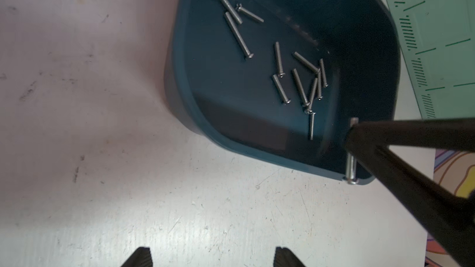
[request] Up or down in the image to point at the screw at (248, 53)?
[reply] Shift up, then it points at the screw at (248, 53).
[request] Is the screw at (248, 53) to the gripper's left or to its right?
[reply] right
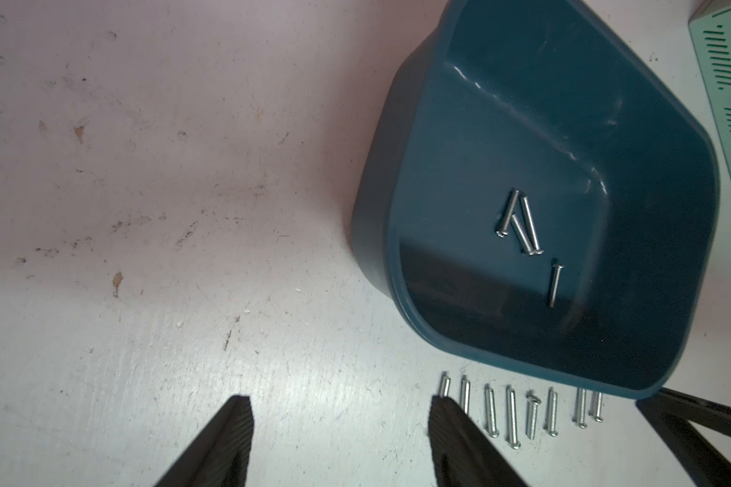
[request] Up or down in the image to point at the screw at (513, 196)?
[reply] Shift up, then it points at the screw at (513, 196).
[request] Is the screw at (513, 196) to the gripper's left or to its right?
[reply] right
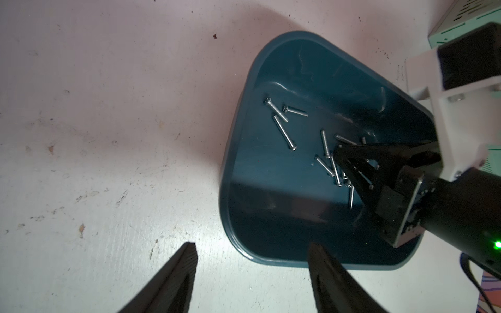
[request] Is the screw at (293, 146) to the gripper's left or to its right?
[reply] right
